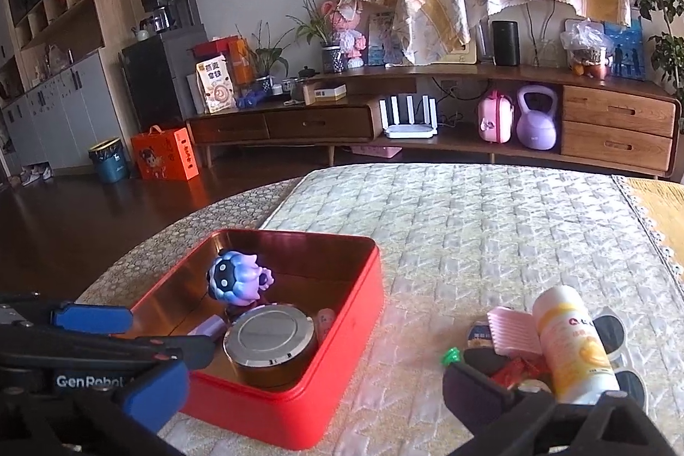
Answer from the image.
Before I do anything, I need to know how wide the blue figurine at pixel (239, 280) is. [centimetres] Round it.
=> It's about 6 cm across.
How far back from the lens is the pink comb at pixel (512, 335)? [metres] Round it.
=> Somewhere near 0.29 m.
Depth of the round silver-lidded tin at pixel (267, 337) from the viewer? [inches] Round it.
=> 12 in from the camera.
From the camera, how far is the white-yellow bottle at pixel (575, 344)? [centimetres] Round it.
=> About 23 cm.
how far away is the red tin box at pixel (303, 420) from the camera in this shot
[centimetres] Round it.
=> Around 24 cm.
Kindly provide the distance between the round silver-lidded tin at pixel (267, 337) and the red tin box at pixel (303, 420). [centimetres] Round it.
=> Roughly 9 cm.
